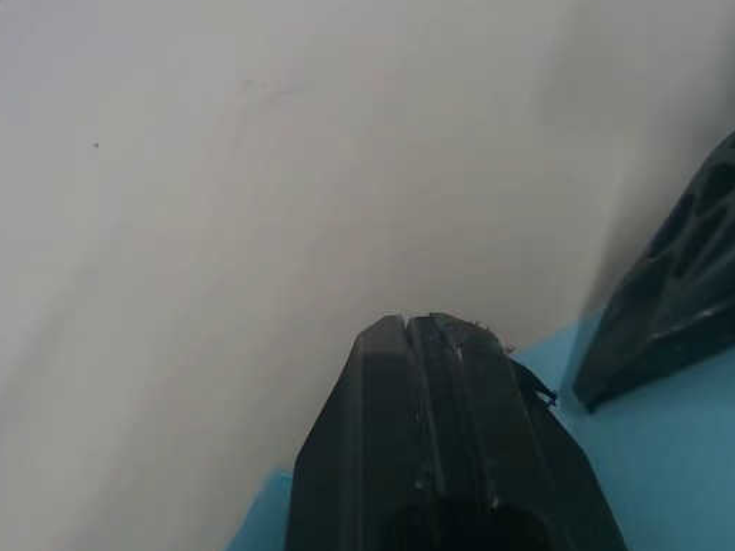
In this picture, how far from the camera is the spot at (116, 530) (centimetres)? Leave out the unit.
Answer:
8.6
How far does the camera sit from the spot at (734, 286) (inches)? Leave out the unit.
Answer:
2.7
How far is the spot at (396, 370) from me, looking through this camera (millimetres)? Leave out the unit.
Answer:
70
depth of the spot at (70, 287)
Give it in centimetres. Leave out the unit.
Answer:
11.4
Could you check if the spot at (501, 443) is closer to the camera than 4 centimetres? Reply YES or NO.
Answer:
NO.
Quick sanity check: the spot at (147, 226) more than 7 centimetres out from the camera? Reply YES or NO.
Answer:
YES.
